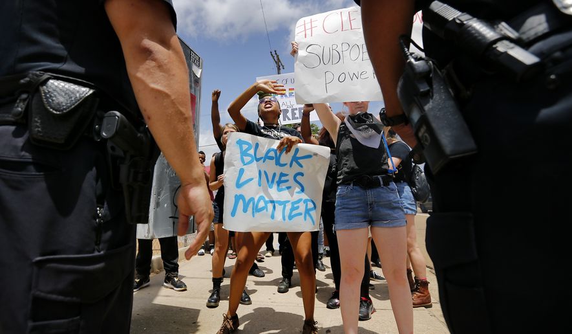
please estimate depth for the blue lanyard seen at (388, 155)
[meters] 1.897 meters
